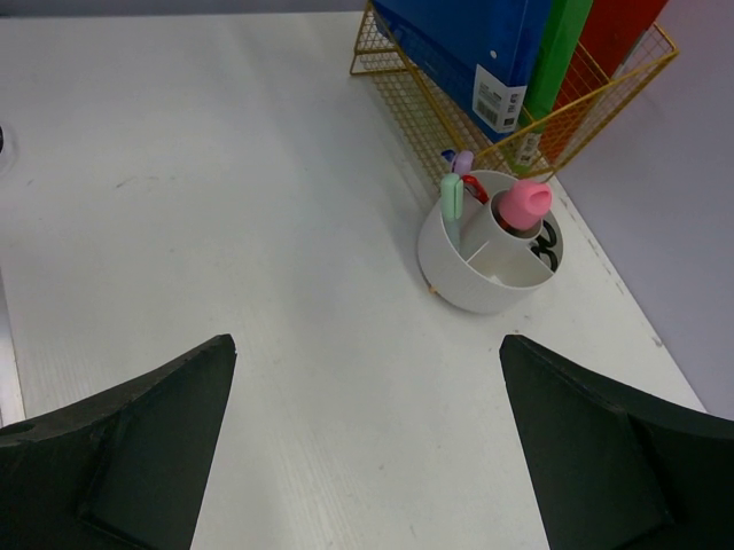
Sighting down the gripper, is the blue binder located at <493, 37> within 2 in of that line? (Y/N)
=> N
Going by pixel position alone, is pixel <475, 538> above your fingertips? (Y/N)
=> N
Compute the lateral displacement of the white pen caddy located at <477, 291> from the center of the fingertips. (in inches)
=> Right: 4.5 in
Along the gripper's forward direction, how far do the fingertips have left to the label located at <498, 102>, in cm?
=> Roughly 34.9 cm
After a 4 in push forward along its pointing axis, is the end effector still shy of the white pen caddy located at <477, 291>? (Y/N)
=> Y
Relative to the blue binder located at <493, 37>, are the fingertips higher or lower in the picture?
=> Lower
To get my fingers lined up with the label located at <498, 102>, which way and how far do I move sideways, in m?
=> Right: 0.131 m
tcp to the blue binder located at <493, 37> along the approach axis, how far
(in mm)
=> Roughly 359 mm
